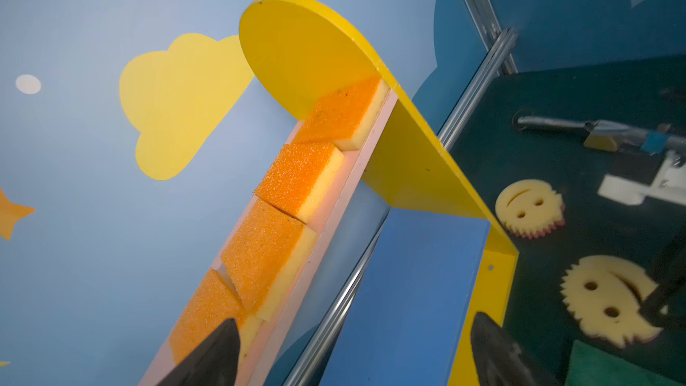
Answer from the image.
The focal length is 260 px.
the blue board located at (397, 342) L/R of the fingertips: Right.
the blue board located at (397, 342) ahead of fingertips along the tool axis: 18.4 cm.
EE vertical move in image to aim at the blue board located at (397, 342): Down.
